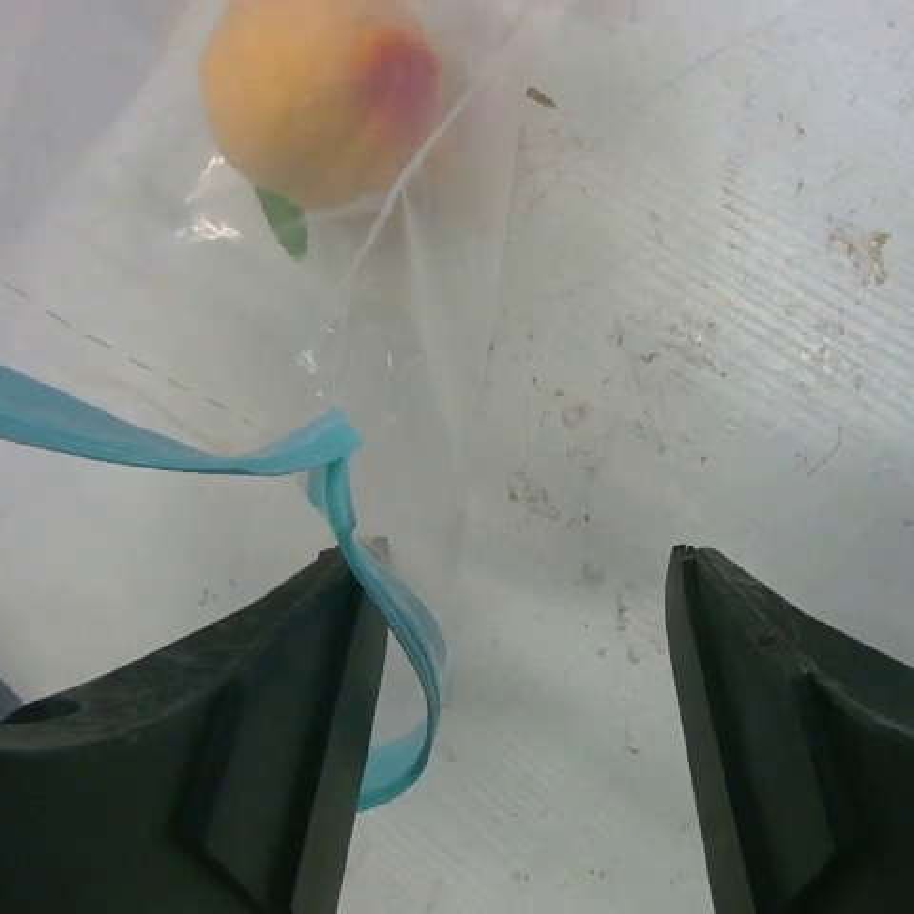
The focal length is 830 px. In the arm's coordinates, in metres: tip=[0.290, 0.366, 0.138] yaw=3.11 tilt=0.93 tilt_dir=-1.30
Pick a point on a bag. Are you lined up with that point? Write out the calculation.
Bag: at (27, 231)
Going straight down, the gripper lands at: (681, 510)
Offset right in the image ~ -0.307 m
Offset up in the image ~ 0.122 m
Image right, in the arm's axes = (cos(yaw), sin(yaw)) = (cos(3.11), sin(3.11)) = (-1.000, 0.032)
Image up, in the arm's axes = (-sin(yaw), cos(yaw)) = (-0.032, -1.000)
Move = offset right * image right + offset up * image up = -0.307 * (-1.000, 0.032) + 0.122 * (-0.032, -1.000) = (0.303, -0.132) m
Target = tip + move = (0.290, 0.366) + (0.303, -0.132) = (0.593, 0.234) m
Distance to move = sqrt(0.303**2 + (-0.132)**2) = 0.331 m
Lined up (within 0.02 m)? 0.331 >= 0.02, so no
